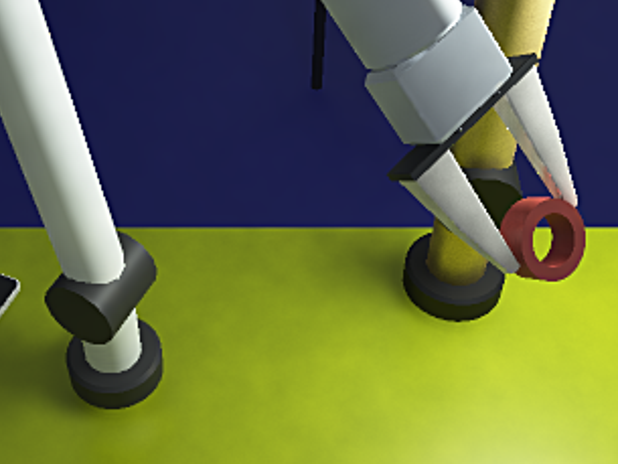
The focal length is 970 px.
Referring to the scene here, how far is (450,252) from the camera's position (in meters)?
0.964

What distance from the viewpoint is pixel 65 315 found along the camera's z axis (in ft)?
2.744

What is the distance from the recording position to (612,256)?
107.7 cm

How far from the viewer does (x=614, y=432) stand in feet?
3.051

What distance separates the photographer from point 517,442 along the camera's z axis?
918mm

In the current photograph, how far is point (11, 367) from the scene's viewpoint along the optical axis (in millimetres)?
945
